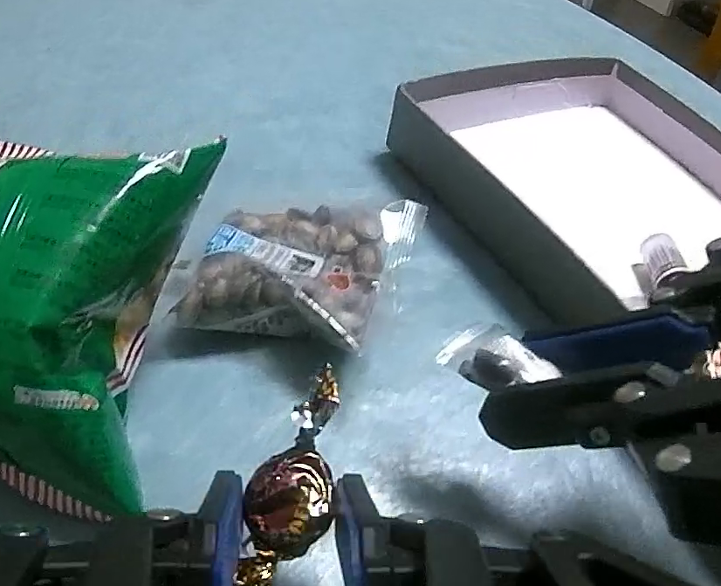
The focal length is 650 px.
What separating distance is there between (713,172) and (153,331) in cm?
34.2

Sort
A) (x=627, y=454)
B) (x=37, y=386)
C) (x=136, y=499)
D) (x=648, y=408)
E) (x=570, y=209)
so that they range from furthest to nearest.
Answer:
(x=570, y=209)
(x=627, y=454)
(x=136, y=499)
(x=37, y=386)
(x=648, y=408)

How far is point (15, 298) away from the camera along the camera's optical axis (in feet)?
0.50

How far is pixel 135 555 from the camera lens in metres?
0.08

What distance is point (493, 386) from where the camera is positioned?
7.17 inches

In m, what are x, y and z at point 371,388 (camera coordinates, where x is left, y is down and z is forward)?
(-0.004, 0.035, 0.237)

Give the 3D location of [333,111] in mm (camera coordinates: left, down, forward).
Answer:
(14, -105, 364)

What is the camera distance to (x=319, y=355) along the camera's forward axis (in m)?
0.24

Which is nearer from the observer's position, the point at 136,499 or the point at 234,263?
the point at 136,499

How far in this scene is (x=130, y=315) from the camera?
0.20 meters

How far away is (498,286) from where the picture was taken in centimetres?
28.4

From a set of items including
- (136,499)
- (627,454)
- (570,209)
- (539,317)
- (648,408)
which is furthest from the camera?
(570,209)

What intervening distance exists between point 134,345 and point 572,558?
0.16 meters

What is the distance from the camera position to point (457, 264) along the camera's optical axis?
29.0 cm

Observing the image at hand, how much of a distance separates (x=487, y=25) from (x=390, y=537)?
1.568 feet

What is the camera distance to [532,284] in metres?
0.28

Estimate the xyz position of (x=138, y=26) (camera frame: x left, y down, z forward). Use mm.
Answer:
(157, -198, 423)

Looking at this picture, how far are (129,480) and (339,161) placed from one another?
20.7 cm

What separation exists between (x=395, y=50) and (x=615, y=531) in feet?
1.13

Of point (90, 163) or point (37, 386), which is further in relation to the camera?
point (90, 163)

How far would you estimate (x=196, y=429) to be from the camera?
214 mm

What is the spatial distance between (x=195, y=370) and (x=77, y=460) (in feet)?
0.24

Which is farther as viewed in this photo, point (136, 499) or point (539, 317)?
point (539, 317)
